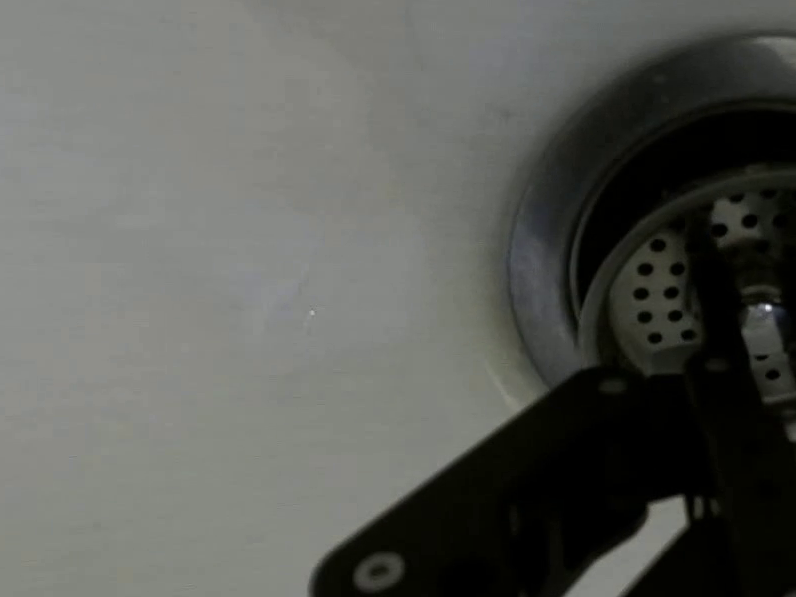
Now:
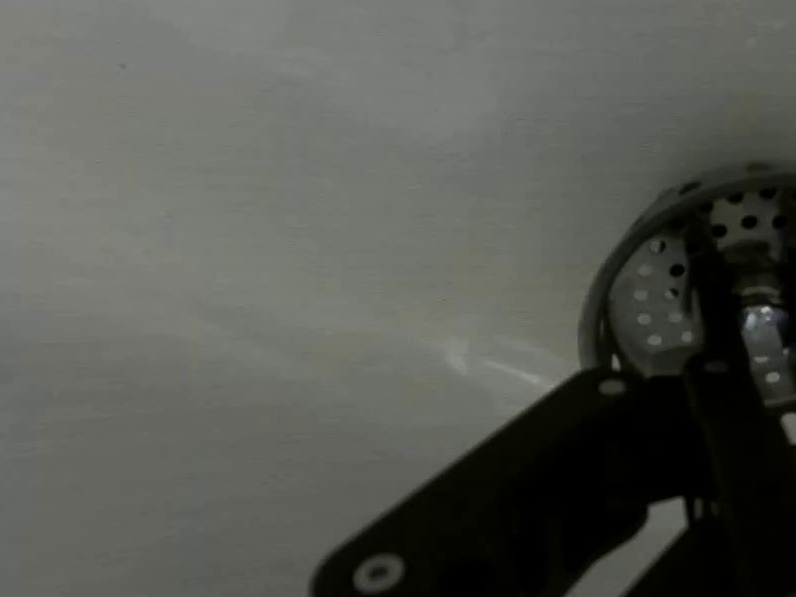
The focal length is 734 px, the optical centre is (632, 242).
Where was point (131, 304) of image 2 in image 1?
out of view
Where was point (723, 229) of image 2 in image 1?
moved
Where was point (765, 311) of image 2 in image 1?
moved
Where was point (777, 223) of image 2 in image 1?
moved
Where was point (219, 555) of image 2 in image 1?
out of view
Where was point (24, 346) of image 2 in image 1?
out of view
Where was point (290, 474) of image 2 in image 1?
out of view
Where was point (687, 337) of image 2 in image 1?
moved
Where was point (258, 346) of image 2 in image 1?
out of view
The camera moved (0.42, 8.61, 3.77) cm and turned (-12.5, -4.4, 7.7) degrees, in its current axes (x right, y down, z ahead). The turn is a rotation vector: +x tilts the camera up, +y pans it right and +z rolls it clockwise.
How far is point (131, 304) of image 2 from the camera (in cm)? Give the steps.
Match in image 1: out of view, so can't triangulate
Depth by eye ≈ 20.0 cm
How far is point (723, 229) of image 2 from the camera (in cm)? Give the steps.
Match in image 1: it moved, so can't triangulate
Depth by eye ≈ 16.6 cm
